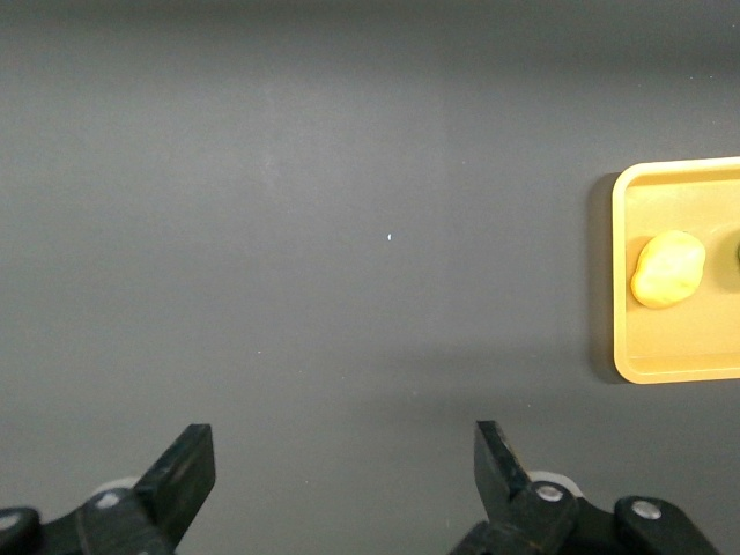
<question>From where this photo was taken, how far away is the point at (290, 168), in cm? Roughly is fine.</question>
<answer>54 cm</answer>
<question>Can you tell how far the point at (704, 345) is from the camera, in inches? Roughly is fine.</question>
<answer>22 in</answer>
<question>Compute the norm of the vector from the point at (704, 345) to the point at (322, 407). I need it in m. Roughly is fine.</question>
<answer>0.49 m</answer>
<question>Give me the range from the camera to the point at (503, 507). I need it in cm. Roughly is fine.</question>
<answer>11 cm</answer>
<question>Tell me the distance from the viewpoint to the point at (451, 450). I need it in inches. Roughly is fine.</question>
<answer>23 in</answer>
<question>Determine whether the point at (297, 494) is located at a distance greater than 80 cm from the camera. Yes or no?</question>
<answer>no</answer>
